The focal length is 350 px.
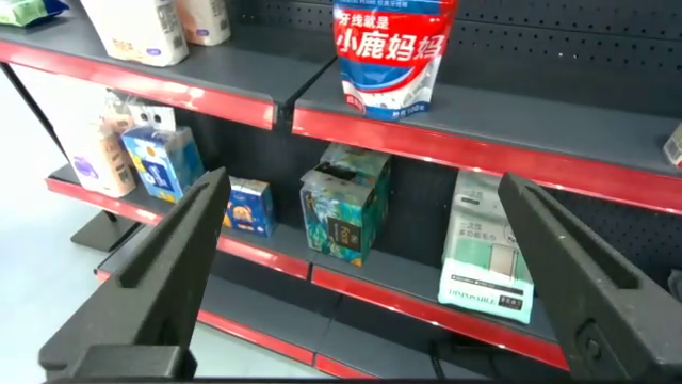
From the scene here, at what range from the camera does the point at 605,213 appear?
0.753m

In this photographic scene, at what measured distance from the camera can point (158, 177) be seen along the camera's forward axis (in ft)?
2.715

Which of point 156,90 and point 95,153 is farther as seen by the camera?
point 95,153

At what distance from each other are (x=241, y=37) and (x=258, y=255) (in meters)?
0.460

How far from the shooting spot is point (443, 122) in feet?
1.545

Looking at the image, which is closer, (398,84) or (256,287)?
(398,84)

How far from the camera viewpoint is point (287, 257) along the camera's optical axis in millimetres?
777

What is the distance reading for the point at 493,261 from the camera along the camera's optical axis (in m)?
0.694

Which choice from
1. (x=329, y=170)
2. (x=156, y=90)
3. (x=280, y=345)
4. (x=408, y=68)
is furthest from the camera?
(x=280, y=345)

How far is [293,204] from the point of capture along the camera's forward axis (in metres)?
0.881

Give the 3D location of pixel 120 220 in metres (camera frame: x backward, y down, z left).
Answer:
(-1.385, 0.082, 0.877)

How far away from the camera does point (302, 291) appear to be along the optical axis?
109.0cm

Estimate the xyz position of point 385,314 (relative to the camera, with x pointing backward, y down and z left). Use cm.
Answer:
(-105.3, 34.5, -13.2)

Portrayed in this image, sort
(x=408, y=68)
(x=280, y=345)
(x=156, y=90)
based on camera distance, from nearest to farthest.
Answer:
1. (x=408, y=68)
2. (x=156, y=90)
3. (x=280, y=345)

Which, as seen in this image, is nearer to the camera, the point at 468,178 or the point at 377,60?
the point at 377,60

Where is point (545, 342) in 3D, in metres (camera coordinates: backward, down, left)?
(-0.657, 0.270, -0.383)

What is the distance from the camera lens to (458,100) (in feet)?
1.694

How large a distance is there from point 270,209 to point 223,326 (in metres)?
0.453

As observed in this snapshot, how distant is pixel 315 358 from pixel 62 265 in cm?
99.8

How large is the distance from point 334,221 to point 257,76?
0.302m

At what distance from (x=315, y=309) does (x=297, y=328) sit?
75 millimetres

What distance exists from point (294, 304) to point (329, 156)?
53.4 cm

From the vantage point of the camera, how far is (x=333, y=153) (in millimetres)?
742
